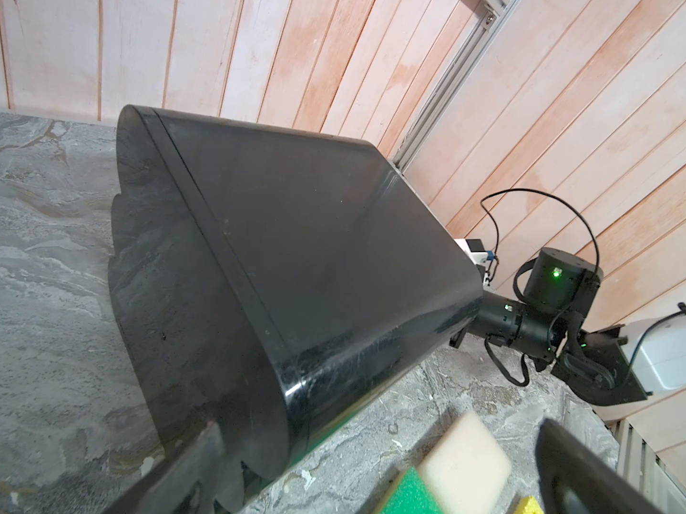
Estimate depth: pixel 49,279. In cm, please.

Maybe 28.7 centimetres.

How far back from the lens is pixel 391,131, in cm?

I'd say 76.6 centimetres.

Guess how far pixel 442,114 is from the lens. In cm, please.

I'd say 74.9 centimetres.

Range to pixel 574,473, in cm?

7.0 centimetres or so.

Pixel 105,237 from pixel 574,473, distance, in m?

Roughly 0.386 metres.

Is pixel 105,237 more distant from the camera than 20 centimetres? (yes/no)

Yes.

